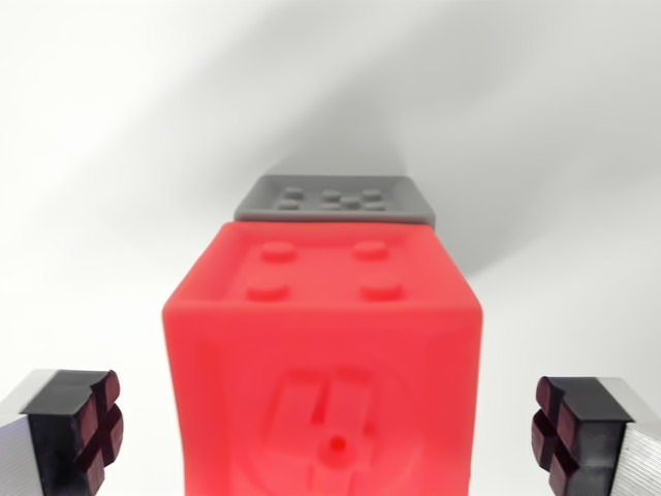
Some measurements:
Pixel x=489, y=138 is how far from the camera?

18.4 centimetres

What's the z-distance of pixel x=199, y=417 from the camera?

9.4 centimetres

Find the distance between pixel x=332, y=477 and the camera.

9.9 centimetres

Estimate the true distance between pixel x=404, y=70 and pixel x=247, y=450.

13.2 centimetres

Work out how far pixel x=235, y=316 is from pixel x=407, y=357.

3.0 centimetres

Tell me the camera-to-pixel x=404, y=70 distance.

17.8 centimetres

